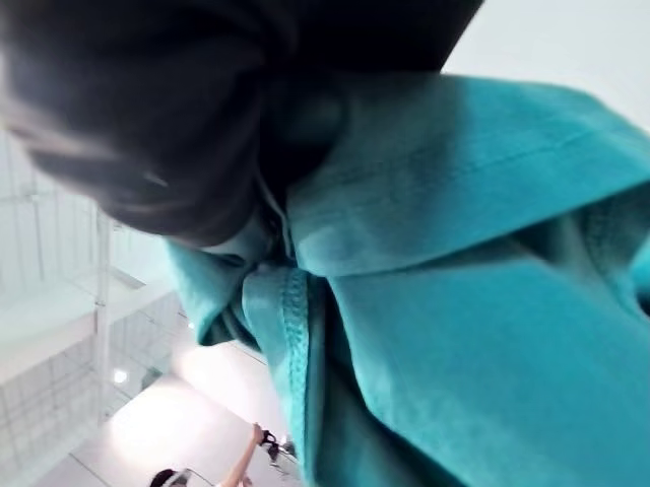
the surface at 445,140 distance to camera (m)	0.068
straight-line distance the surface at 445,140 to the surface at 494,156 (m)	0.010
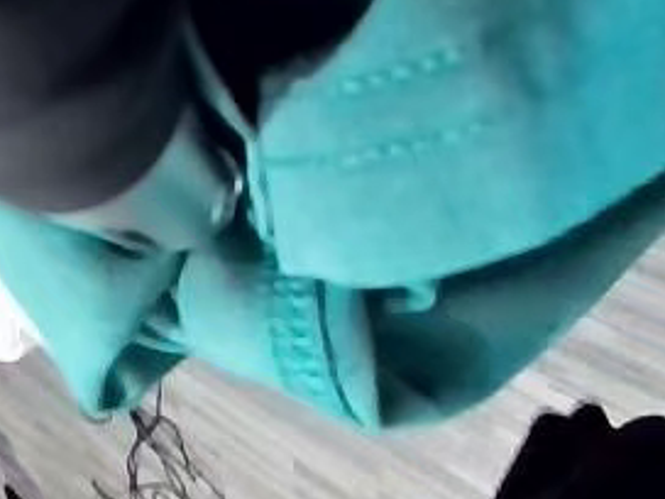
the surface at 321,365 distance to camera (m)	0.101
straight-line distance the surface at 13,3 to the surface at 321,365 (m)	0.056
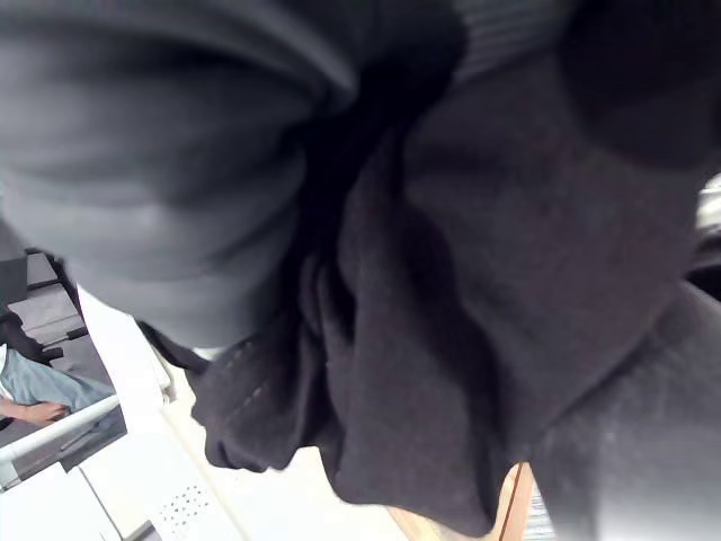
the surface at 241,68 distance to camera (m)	0.053
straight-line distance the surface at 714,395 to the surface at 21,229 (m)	0.163
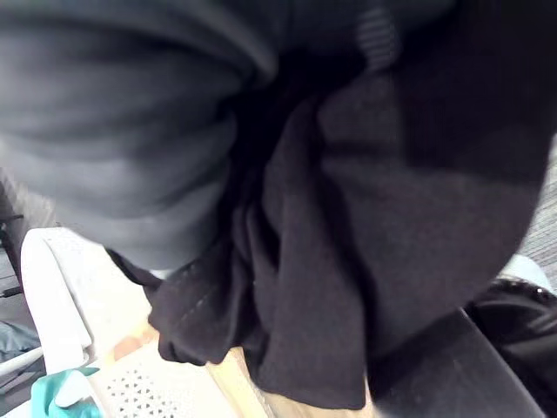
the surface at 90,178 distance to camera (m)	0.061
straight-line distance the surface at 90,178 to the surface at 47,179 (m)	0.011
